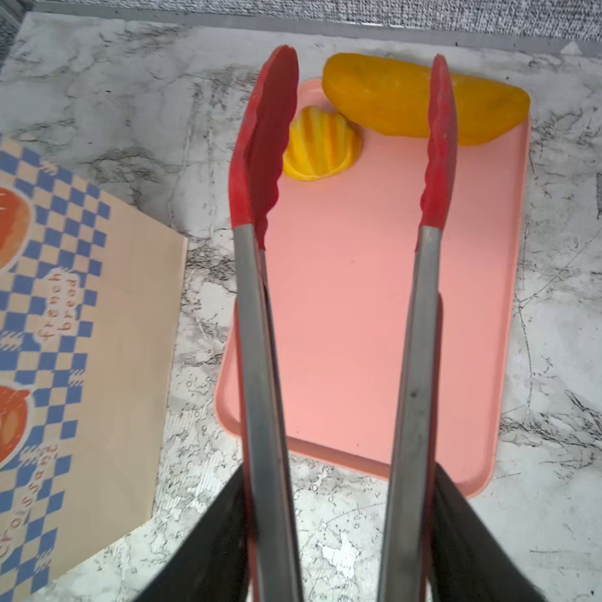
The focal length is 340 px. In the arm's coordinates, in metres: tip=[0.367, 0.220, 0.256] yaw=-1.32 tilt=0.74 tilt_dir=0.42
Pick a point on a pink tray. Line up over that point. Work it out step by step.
Pink tray: pixel (340, 241)
Spot straight below the gripper: (374, 414)
Gap right in the picture ≈ -0.031 m
Gap up in the picture ≈ 0.165 m
Picture right, in the arm's axes = (cos(yaw), sin(yaw)) = (cos(-1.32), sin(-1.32)) = (0.248, -0.969)
Picture up, in the arm's axes = (-sin(yaw), cos(yaw)) = (0.969, 0.248)
Move = gap right × picture right + gap up × picture up = -0.031 × (0.248, -0.969) + 0.165 × (0.969, 0.248) = (0.152, 0.071) m
Target = tip + move = (0.367, 0.220) + (0.152, 0.071) = (0.519, 0.291) m
Length of the move = √(0.152² + 0.071²) = 0.168 m
Lined up to begin with (within 0.02 m)? 0.168 ≥ 0.02, so no
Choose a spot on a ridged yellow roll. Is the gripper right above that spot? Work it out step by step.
Ridged yellow roll: pixel (323, 151)
Spot straight below the gripper: (374, 414)
Gap right in the picture ≈ -0.043 m
Gap up in the picture ≈ 0.242 m
Picture right, in the arm's axes = (cos(yaw), sin(yaw)) = (cos(-1.32), sin(-1.32)) = (0.248, -0.969)
Picture up, in the arm's axes = (-sin(yaw), cos(yaw)) = (0.969, 0.248)
Move = gap right × picture right + gap up × picture up = -0.043 × (0.248, -0.969) + 0.242 × (0.969, 0.248) = (0.224, 0.102) m
Target = tip + move = (0.367, 0.220) + (0.224, 0.102) = (0.591, 0.322) m
Length of the move = √(0.224² + 0.102²) = 0.246 m
Lined up (within 0.02 m)? 0.246 ≥ 0.02, so no
